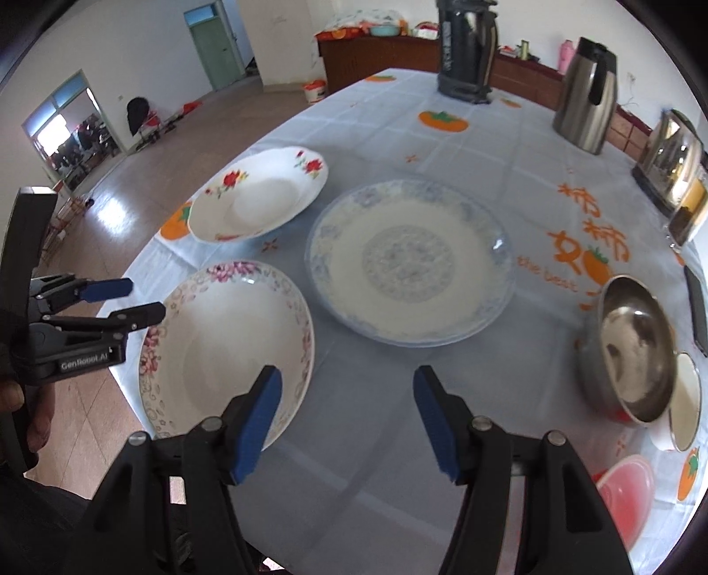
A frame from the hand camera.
> From this vantage point, how far off is the pink-flowered plate at [225, 345]? Measure in metres.
0.224 m
> what is distance of the red-flowered plate at [259, 194] to the camera
Measure in metres.
0.320 m
> What's the distance from my viewpoint to the blue-patterned plate at [409, 261]? Measure in metres.
0.234 m
> The surface at [398, 284] vs the surface at [501, 126]: is the first one nearer the camera? Return a boolean.
true
> Now find how far the red-flowered plate at [259, 194] is from the surface at [398, 284]. Measure in metres.
0.222 m
> For this image, determine the depth of the surface at [567, 225]. Measure in metres.
0.237 m
